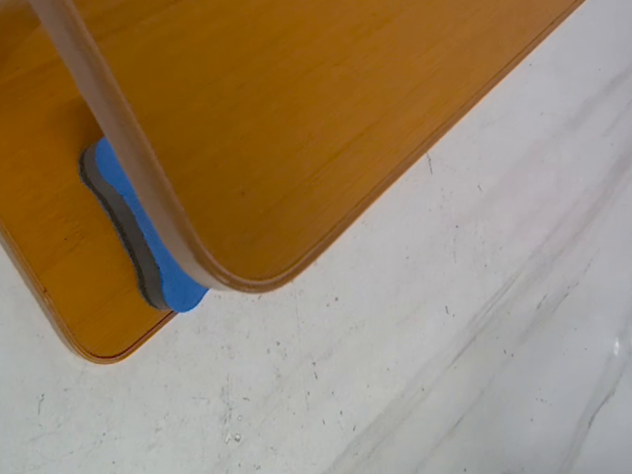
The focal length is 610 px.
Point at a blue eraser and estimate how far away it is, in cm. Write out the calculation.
Position in the image: (160, 284)
Edge pixels: (83, 155), (187, 311)
Size in pixels = √((187 − 83)² + (311 − 155)²) = 187 px
Real size ≈ 6.8 cm
Distance from the camera = focal length × real size ÷ size in pixels = 610 × 6.8 ÷ 187 = 22.2 cm
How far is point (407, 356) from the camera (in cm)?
35.6
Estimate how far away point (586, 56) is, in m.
0.509
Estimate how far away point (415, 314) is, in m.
0.362
